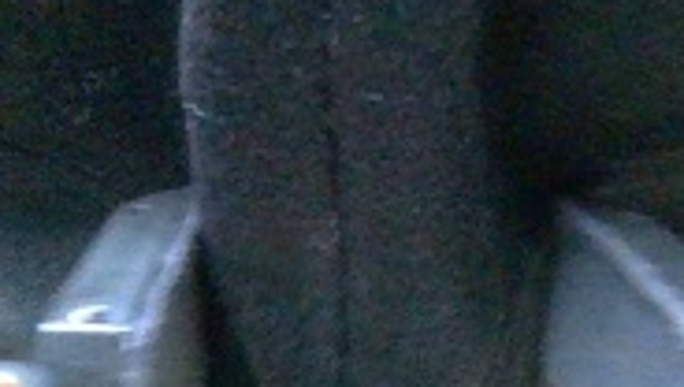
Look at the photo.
### Is the camera closer to point (91,195) than to point (429,24)? Return a boolean.
False

### Say the depth of point (27,102). (in metres) No need to be exact. Just the number.
0.11

### Quick one: depth of point (470,120)? (in metres) No need to be exact. Just the number.
0.09

### how far away is point (615,120) from the camera in this shot
(in metres) No need to be exact. Just the number.
0.10

